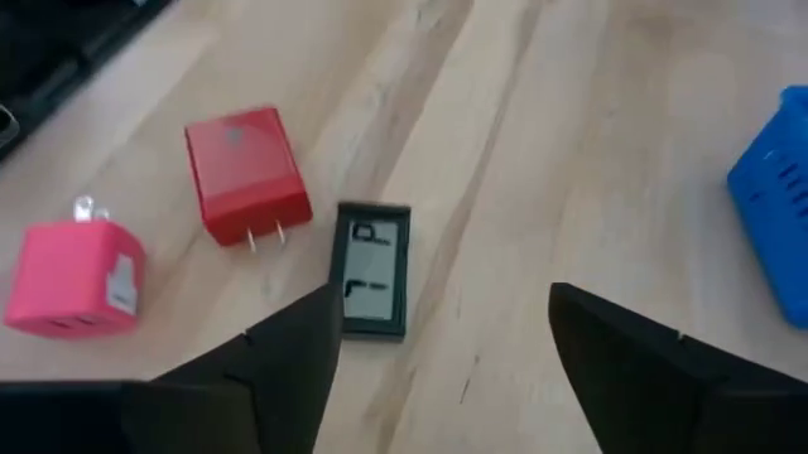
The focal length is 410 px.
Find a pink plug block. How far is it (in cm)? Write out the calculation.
Pixel: (73, 280)
Edges: (67, 338), (89, 217)
Apparent span = √((89 - 67)² + (338 - 217)²) = 123 px
Real span ≈ 4.6 cm
Depth = focal length × real span / apparent span = 410 × 4.6 / 123 = 15.3 cm
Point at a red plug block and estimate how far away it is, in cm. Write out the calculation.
Pixel: (246, 173)
Edges: (225, 116), (263, 235)
Apparent span = √((263 - 225)² + (235 - 116)²) = 125 px
Real span ≈ 5.9 cm
Depth = focal length × real span / apparent span = 410 × 5.9 / 125 = 19.4 cm
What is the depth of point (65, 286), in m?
0.145
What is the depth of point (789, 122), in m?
0.186
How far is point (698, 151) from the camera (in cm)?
24.3
